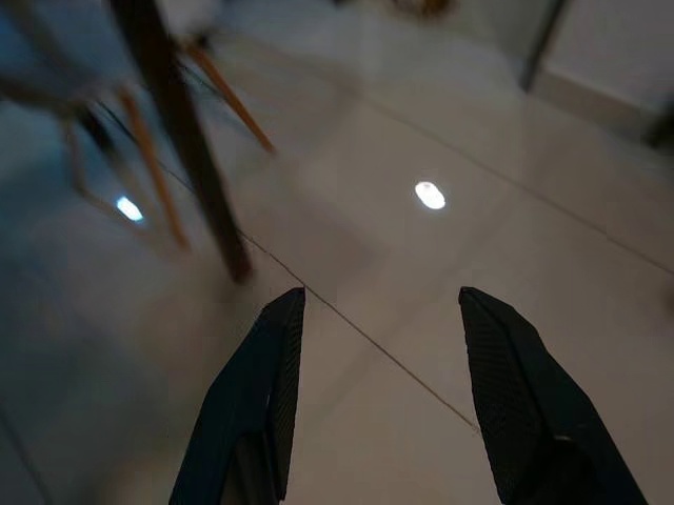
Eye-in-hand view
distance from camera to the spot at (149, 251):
96.1 centimetres.
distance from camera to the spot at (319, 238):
95.7 centimetres.
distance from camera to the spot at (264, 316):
9.1 centimetres.
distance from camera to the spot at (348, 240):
95.0 centimetres.
